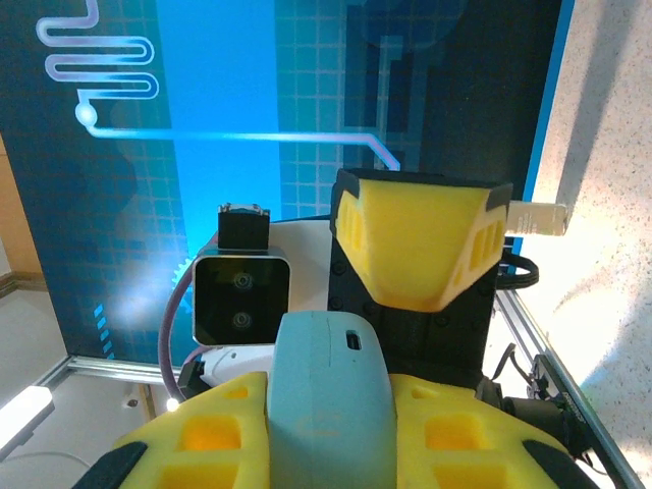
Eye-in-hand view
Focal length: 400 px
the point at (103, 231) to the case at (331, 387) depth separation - 27.9 inches
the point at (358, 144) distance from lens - 26.1 inches
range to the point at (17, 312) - 89.5 inches
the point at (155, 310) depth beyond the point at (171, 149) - 5.5 inches
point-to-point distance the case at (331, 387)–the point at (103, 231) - 33.1 inches
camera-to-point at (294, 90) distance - 25.3 inches
